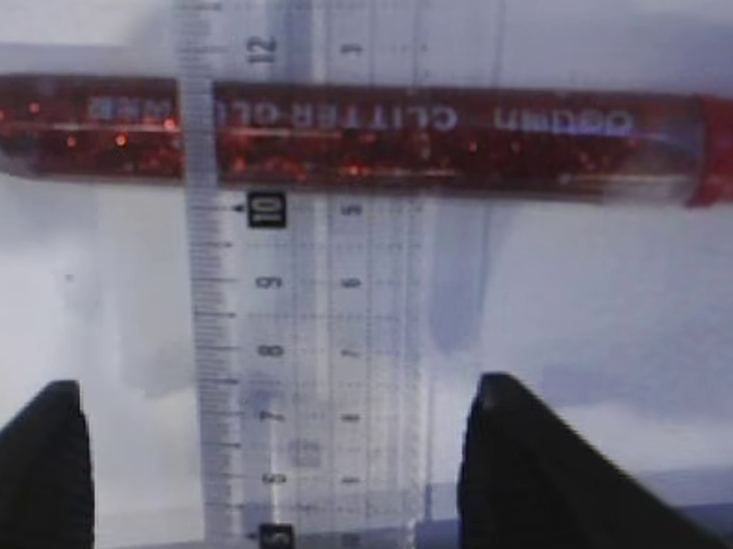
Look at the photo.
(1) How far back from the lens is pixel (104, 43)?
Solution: 120 millimetres
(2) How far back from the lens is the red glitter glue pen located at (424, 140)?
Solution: 116 millimetres
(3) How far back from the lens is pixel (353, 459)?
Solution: 141 millimetres
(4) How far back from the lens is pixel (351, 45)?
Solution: 115 millimetres
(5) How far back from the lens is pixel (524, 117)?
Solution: 116 millimetres
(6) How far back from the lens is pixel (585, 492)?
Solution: 91 millimetres
